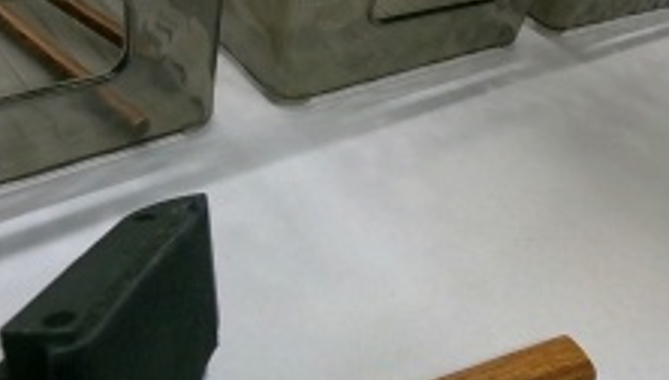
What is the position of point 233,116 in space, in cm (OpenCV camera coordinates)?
(-3.6, -2.7, 24.7)

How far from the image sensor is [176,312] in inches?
3.40

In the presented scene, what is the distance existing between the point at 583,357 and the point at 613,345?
2.5 cm

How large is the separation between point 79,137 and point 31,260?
4.1 centimetres

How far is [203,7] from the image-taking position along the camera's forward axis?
0.204 metres

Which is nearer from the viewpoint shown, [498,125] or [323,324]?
[323,324]

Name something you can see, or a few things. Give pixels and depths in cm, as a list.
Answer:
- table [552,215]: 23.9 cm

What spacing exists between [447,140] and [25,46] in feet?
0.527

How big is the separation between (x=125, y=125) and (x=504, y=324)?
0.439ft

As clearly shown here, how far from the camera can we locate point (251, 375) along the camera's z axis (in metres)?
0.171

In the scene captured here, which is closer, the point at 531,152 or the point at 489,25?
the point at 531,152

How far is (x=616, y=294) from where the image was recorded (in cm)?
21.4

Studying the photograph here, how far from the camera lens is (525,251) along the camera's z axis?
22.2 centimetres

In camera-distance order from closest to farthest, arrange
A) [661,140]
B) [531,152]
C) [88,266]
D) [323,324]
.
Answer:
[88,266], [323,324], [531,152], [661,140]

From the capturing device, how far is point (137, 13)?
19.0cm

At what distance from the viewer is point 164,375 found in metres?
0.083

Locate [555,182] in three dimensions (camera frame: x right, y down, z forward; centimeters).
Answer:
(8.9, -0.3, 25.4)

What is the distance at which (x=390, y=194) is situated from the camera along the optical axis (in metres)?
0.231
